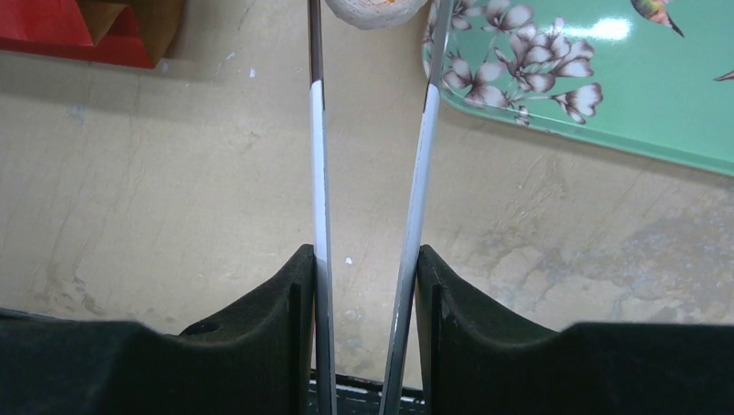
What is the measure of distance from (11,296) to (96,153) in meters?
0.154

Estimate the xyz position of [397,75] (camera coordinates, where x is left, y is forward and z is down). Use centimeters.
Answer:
(-2.3, 29.8, -9.9)

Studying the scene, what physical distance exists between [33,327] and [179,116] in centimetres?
31.7

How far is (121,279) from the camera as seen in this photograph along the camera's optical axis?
1.099 feet

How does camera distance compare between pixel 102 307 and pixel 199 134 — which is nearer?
pixel 199 134

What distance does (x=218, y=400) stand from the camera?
0.175 ft

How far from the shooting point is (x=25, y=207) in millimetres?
336

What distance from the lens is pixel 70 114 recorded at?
0.324 metres

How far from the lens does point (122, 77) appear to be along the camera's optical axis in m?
0.317

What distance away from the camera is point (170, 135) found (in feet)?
1.044

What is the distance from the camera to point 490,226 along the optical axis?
11.95 inches

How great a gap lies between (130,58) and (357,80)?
160mm

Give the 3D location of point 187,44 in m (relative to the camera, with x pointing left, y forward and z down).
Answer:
(0.141, 0.309, -0.128)

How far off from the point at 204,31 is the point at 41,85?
5.75 inches

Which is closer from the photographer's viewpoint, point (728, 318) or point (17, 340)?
point (17, 340)

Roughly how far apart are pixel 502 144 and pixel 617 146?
77 mm

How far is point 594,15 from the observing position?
0.277 m

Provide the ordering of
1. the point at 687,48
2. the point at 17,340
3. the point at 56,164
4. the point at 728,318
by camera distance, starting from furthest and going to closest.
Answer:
1. the point at 56,164
2. the point at 728,318
3. the point at 687,48
4. the point at 17,340

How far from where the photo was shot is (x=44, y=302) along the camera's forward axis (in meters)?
0.343

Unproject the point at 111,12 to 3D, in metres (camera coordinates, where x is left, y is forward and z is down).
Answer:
(0.150, 0.232, -0.115)

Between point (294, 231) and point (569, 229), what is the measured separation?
0.214 meters

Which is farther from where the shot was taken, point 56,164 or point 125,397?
point 56,164

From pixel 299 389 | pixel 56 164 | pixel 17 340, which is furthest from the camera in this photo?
pixel 56 164
